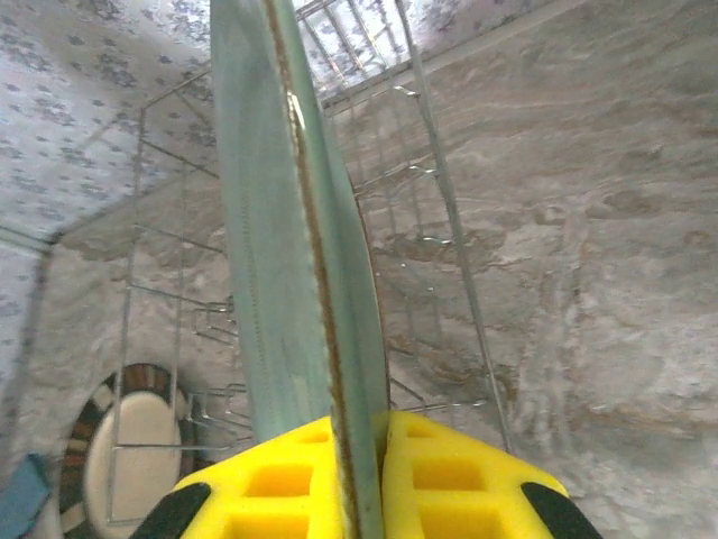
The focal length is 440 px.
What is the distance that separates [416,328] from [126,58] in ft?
1.420

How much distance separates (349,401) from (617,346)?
0.328m

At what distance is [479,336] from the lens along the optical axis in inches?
14.57

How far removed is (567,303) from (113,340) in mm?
575

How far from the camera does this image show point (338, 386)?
0.063 metres

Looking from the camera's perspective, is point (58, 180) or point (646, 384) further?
point (58, 180)

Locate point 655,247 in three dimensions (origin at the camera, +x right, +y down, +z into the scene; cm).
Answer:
(22.7, -1.7, 33.4)

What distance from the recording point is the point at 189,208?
0.621m

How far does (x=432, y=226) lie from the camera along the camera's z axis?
430mm

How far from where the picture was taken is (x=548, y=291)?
36.1 cm

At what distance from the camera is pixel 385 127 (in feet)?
1.634

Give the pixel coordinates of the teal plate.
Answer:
[281,225]

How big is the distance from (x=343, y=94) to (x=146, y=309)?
388 mm

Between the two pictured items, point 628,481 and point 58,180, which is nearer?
point 628,481

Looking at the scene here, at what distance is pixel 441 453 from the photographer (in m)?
0.072

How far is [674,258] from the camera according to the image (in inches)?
12.81

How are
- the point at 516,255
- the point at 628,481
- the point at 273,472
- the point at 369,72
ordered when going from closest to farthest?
the point at 273,472, the point at 628,481, the point at 516,255, the point at 369,72

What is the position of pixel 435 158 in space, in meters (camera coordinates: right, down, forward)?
(0.077, -0.113, 0.447)
